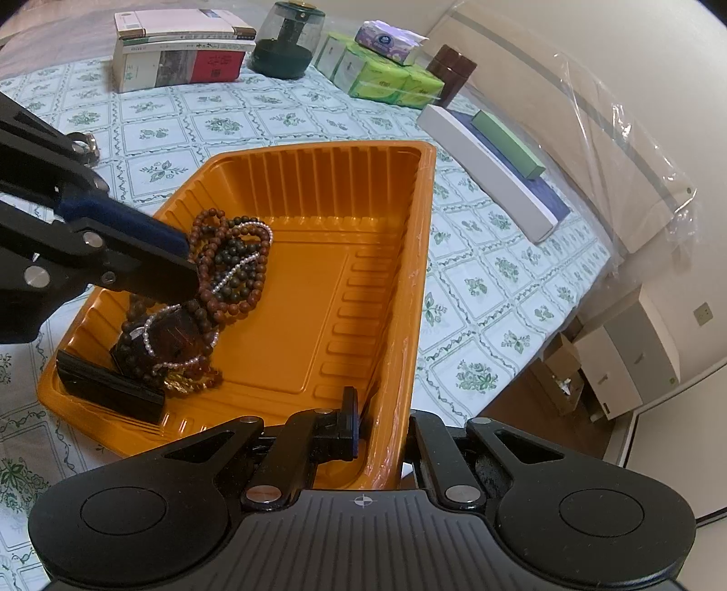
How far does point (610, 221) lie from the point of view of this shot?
~112.1 centimeters

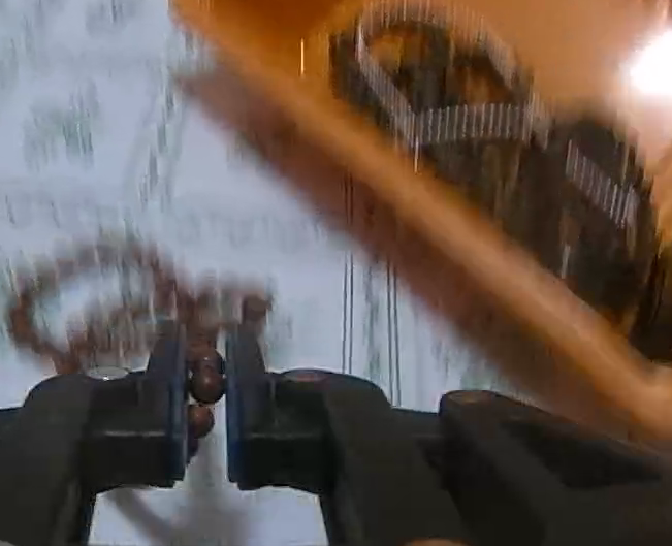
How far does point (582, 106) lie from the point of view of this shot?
~30.4 centimeters

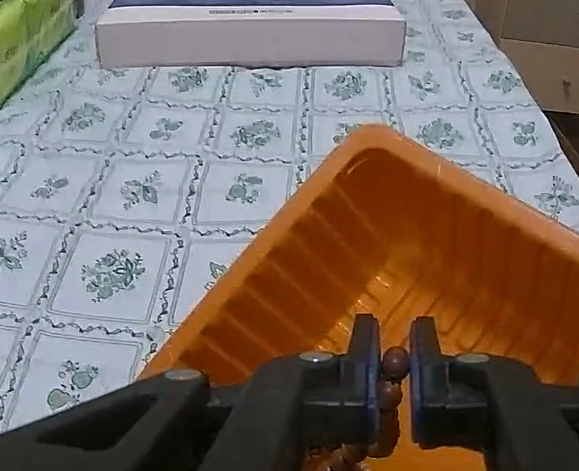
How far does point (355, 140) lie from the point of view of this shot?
~28.3 centimeters

